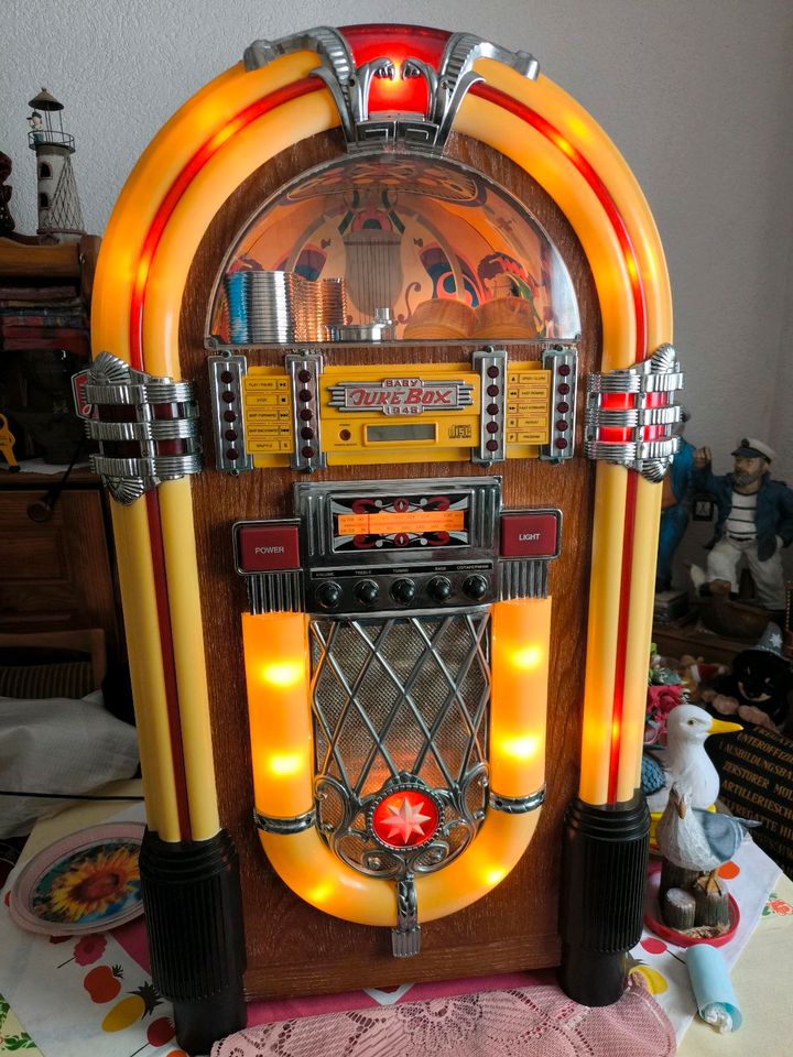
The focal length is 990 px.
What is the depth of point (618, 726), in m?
0.706
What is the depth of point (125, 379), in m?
0.602
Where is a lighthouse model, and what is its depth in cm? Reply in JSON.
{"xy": [54, 172], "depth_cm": 100.6}
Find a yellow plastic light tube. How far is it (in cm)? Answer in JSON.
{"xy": [295, 766], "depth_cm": 67.9}
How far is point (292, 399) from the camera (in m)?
0.626
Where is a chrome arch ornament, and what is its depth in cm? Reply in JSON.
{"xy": [411, 67], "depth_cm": 59.2}
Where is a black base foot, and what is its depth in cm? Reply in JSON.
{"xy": [601, 896], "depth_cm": 71.6}
